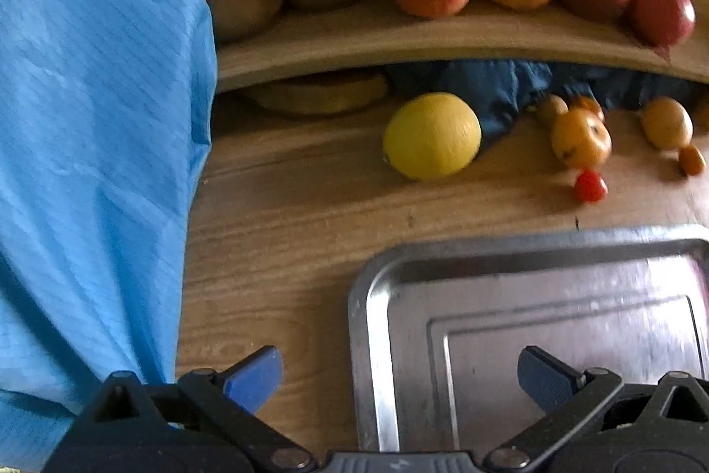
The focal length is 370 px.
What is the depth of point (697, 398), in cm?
6.7
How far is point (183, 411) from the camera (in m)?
0.075
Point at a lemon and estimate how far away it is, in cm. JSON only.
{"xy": [431, 135], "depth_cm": 20.9}
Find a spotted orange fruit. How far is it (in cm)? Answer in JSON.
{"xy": [580, 136], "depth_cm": 22.6}
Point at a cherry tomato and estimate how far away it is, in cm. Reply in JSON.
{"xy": [591, 186], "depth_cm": 23.4}
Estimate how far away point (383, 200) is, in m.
0.241
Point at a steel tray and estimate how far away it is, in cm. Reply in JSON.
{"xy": [497, 252], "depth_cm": 21.1}
